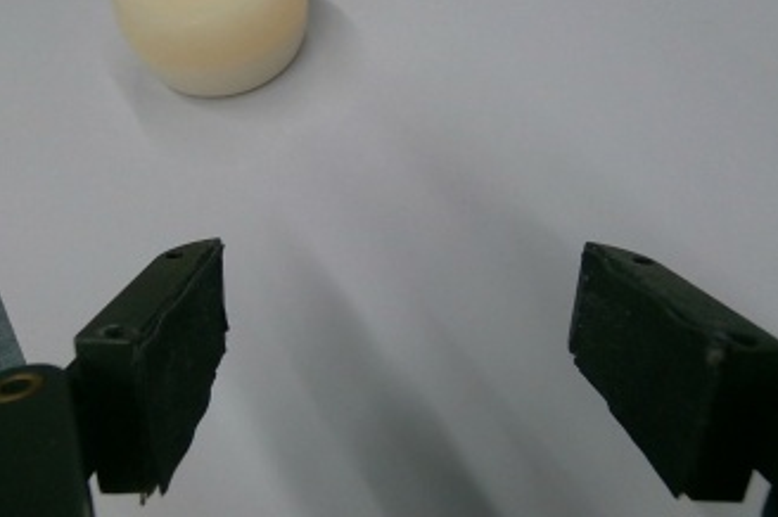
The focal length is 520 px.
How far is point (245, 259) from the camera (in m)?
0.157
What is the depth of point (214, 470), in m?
0.132
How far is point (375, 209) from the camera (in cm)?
15.9
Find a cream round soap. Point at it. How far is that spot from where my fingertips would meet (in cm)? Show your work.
Where the fingertips would meet: at (388, 262), depth ≈ 11.2 cm
Cream round soap: at (209, 1), depth ≈ 16.2 cm
Ahead = object depth - fingertip depth = 16.2 - 11.2 = 5.0 cm
Right of the fingertips ≈ -5.2 cm
Down from the fingertips ≈ -7.9 cm
Straight-line distance = sqrt(ahead^2 + right^2 + down^2) = sqrt(5.0^2 + (-5.2)^2 + (-7.9)^2) = 10.7 cm
